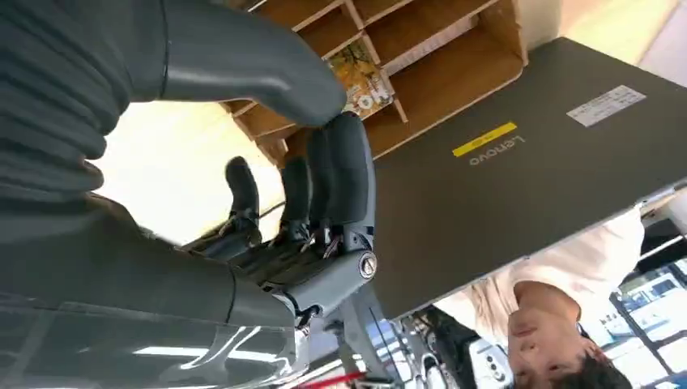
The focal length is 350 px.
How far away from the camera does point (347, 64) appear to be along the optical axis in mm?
251

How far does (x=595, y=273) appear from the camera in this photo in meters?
0.68

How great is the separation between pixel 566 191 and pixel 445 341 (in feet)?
6.29

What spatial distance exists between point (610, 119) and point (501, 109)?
0.11 metres

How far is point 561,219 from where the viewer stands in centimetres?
29.6

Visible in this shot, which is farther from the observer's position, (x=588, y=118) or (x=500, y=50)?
(x=588, y=118)

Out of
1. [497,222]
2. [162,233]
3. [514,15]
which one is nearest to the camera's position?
[514,15]

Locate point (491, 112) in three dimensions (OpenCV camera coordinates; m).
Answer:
(0.173, -0.100, 0.410)

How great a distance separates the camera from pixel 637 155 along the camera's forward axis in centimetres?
30.7

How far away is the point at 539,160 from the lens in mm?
342

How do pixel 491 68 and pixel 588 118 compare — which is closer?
pixel 491 68

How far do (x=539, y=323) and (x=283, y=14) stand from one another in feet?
2.44

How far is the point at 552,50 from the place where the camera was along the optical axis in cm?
44.1

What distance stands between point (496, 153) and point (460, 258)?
0.13 m

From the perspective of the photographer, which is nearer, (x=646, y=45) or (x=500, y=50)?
(x=500, y=50)

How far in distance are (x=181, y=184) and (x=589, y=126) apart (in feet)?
1.47

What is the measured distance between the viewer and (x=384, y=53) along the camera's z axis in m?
0.24

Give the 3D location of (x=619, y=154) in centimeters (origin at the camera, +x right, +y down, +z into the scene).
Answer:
(25.0, -3.9, 31.5)

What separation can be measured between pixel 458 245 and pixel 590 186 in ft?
0.41

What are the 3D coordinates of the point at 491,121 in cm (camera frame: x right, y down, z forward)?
(16.9, -8.8, 40.1)

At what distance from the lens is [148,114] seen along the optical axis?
31.8cm

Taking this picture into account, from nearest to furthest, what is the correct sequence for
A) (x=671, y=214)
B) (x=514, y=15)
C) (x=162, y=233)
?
(x=514, y=15) → (x=162, y=233) → (x=671, y=214)

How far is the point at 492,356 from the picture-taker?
1858 millimetres
